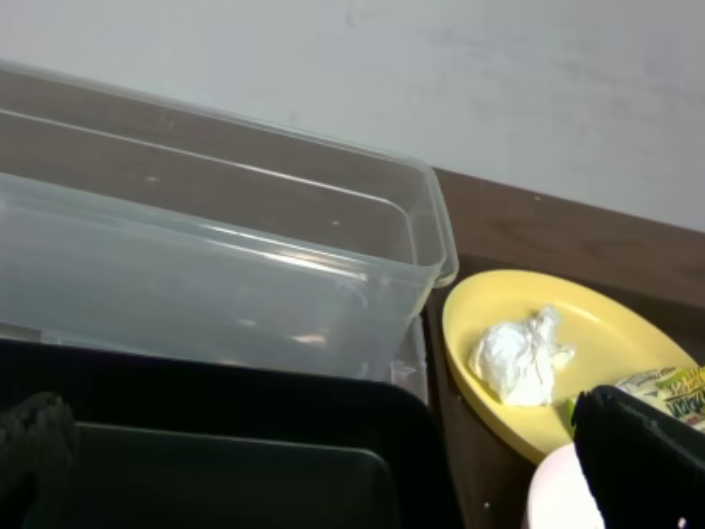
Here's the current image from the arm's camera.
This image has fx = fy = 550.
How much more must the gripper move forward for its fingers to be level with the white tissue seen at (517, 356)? About 188 mm.
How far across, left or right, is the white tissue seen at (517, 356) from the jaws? 117 mm right to line up with the white tissue seen at (517, 356).
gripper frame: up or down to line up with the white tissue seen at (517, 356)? In the tool frame, the vertical direction toward the white tissue seen at (517, 356) is down.
